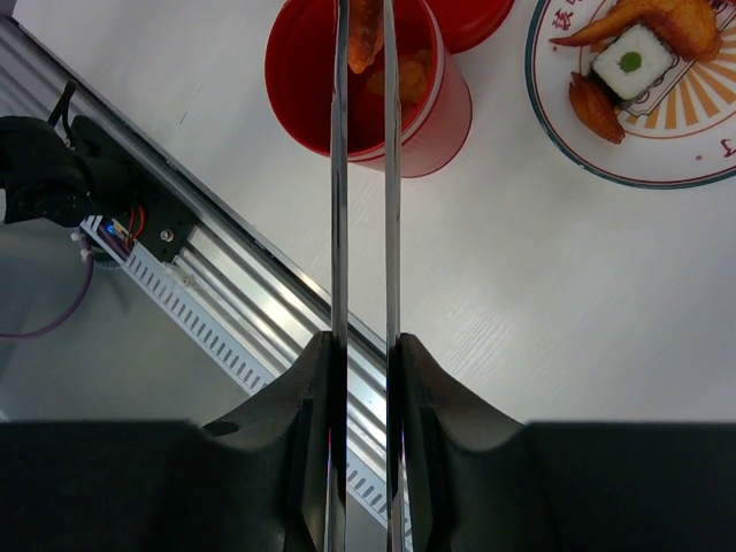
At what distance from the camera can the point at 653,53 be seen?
1.007 feet

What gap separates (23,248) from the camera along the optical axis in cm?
59.4

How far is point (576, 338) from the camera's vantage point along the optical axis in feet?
1.231

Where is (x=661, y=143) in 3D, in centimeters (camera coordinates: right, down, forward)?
(21.4, -10.2, 33.0)

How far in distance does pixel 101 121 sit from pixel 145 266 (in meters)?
0.173

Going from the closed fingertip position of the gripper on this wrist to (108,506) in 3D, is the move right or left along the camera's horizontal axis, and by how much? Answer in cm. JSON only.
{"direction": "left", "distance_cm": 1.6}

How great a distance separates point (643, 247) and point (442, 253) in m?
0.159

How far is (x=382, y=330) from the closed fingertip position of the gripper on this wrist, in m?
0.286

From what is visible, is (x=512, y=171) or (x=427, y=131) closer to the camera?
(x=427, y=131)

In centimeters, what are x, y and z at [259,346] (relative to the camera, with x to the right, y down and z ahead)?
(-12.2, 7.1, 48.4)

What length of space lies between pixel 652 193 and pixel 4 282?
776 mm

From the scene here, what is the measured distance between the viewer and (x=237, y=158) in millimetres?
460

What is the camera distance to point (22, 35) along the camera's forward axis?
538 mm

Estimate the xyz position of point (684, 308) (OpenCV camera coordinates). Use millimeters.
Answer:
(242, 22, 345)

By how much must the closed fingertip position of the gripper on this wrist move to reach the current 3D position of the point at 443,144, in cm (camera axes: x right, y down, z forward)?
(5.4, -12.0, 18.2)

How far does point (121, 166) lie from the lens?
48.2 centimetres

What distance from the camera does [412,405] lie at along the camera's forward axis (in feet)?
0.279

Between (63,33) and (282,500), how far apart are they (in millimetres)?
656

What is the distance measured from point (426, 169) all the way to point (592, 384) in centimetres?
22.8

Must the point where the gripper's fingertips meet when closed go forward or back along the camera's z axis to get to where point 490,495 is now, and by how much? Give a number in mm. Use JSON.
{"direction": "back", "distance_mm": 117}

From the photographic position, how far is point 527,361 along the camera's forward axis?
39.1 centimetres

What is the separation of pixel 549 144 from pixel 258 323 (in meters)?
0.329

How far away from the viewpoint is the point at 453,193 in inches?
15.46

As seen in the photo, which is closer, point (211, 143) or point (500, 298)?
point (500, 298)

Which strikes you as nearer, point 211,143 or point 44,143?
point 44,143

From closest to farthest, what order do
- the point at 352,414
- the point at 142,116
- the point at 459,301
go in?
1. the point at 459,301
2. the point at 352,414
3. the point at 142,116

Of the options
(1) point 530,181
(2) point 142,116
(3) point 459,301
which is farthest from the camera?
(2) point 142,116
